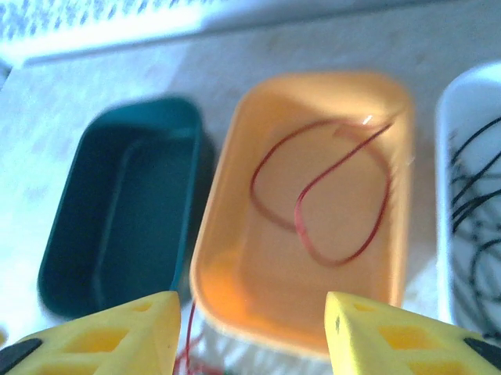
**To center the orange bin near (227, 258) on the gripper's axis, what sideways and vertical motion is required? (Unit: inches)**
0.9 in left, then 4.6 in down

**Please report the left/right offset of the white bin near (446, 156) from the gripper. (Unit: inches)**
5.9 in right

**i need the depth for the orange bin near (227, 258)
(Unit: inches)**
~11.8 in

